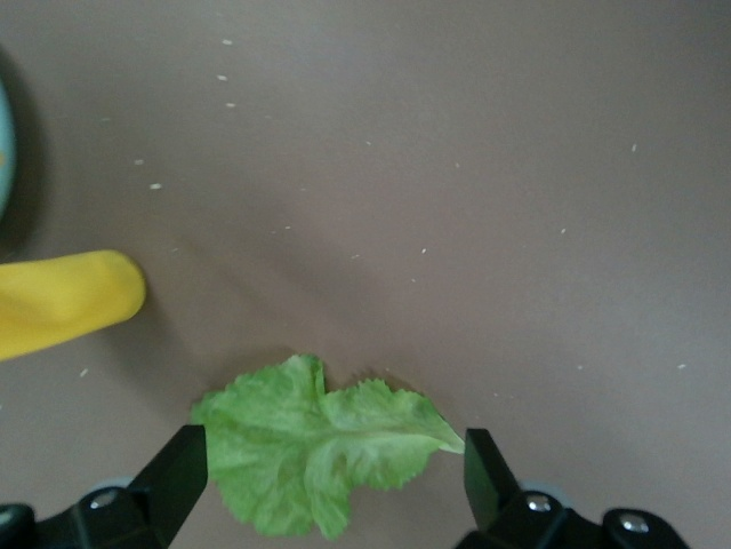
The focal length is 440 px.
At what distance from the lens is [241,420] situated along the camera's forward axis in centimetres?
27.1

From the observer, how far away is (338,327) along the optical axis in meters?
0.270

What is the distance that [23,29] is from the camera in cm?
26.6

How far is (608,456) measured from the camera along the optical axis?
262 millimetres

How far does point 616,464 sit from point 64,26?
0.422m

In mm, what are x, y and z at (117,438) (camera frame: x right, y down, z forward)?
(-172, 111, 299)

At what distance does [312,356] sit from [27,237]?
20.3 cm

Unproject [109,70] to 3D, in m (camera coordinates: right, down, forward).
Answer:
(-0.156, -0.124, 0.264)

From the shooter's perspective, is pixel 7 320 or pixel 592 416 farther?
pixel 592 416

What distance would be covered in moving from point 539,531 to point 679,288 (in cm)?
20.8

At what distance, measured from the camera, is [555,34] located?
0.233 metres

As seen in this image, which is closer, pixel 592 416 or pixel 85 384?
pixel 592 416

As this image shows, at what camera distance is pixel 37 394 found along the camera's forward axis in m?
0.302

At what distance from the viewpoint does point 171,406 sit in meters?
0.291

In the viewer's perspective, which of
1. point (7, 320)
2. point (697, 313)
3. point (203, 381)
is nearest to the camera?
point (7, 320)

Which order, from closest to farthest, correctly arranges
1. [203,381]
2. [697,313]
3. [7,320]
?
1. [7,320]
2. [697,313]
3. [203,381]

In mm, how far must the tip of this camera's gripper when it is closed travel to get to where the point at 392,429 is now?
113

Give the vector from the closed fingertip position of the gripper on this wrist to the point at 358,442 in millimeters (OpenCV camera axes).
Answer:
(4, 41, 106)

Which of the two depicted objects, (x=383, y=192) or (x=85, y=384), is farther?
(x=85, y=384)

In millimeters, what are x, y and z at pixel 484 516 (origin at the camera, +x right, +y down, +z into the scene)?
(32, 66, 121)

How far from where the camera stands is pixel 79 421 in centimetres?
30.1

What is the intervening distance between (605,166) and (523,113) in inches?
2.10

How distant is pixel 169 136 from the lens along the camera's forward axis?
0.870 ft

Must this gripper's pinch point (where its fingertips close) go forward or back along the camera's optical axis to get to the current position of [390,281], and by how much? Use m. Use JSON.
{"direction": "forward", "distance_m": 0.099}

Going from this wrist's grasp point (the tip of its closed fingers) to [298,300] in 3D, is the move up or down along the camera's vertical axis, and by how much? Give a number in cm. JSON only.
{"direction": "up", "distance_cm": 4.5}

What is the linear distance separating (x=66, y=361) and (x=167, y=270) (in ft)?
0.329

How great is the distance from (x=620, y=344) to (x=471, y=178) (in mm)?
128
